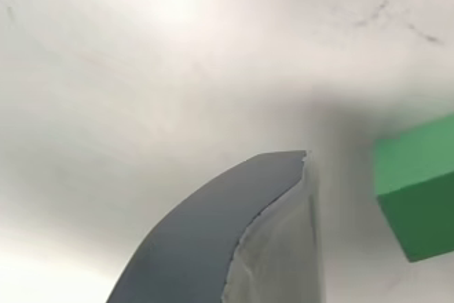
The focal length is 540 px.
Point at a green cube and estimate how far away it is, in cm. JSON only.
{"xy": [432, 199], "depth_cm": 20.5}
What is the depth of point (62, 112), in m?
0.24
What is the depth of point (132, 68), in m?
0.22
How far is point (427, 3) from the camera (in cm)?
19.9
